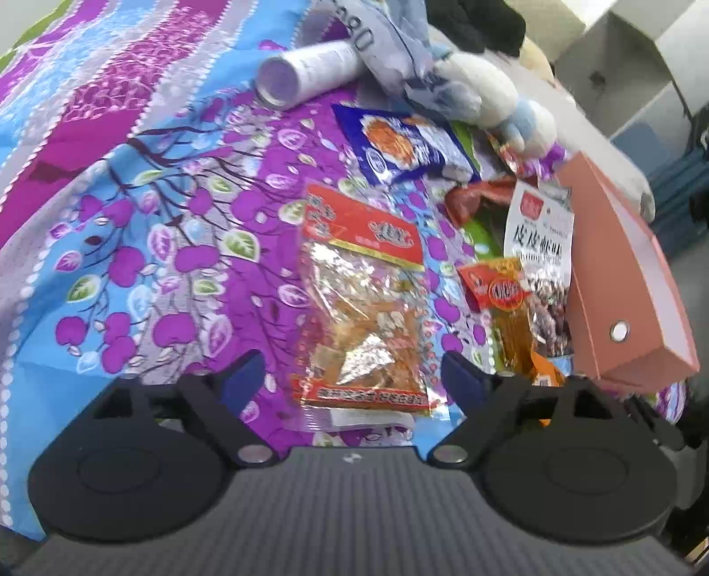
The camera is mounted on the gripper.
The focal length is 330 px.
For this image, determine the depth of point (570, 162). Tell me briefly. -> The z-distance from the camera to point (570, 162) is 39.5 centimetres.
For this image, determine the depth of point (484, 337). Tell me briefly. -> The z-distance from the camera to point (484, 337) is 25.9 centimetres.
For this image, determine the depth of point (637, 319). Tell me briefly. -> The z-distance from the camera to point (637, 319) is 25.3 centimetres.
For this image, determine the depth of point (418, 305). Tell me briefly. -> The z-distance from the camera to point (418, 305) is 23.7 centimetres.
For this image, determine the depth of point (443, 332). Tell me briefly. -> The z-distance from the camera to point (443, 332) is 23.7 centimetres.
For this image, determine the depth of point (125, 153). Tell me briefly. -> The z-distance from the camera to point (125, 153) is 16.4 centimetres.
